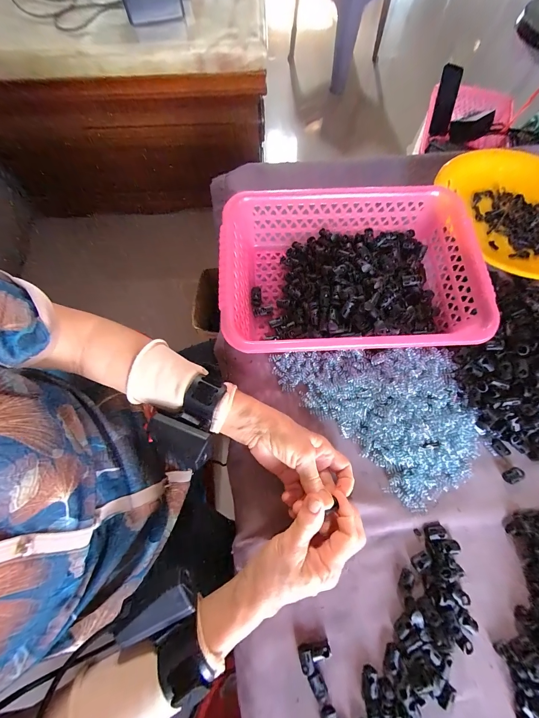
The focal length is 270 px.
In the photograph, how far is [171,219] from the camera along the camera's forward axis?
108.0cm

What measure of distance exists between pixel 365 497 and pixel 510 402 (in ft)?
0.653

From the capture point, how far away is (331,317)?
31.9cm

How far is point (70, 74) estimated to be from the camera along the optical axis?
61.5 cm

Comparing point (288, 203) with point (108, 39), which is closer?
point (288, 203)

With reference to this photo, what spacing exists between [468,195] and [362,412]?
398mm

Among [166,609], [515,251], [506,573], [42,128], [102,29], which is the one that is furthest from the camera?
[42,128]

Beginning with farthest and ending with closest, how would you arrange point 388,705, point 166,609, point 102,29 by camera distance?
point 102,29, point 388,705, point 166,609

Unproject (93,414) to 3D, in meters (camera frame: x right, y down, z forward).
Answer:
(-0.196, 0.062, 0.304)

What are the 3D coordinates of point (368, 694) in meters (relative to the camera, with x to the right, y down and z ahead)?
(0.095, 0.323, 0.262)

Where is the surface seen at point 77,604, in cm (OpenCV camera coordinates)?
(-16.5, 21.2, 23.5)

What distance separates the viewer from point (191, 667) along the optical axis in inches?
8.54

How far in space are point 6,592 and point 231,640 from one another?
0.568 feet

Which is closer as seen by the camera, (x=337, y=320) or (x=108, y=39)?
(x=337, y=320)

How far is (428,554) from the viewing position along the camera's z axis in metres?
0.294

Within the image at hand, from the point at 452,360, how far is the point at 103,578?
0.435 m

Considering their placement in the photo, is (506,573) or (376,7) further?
(376,7)

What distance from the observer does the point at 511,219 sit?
1.366 feet

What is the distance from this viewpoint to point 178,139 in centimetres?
78.3

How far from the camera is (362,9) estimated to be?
1069 millimetres

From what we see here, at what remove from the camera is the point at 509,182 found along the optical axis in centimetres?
43.9

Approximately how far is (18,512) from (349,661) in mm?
332

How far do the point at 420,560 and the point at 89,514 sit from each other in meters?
0.333
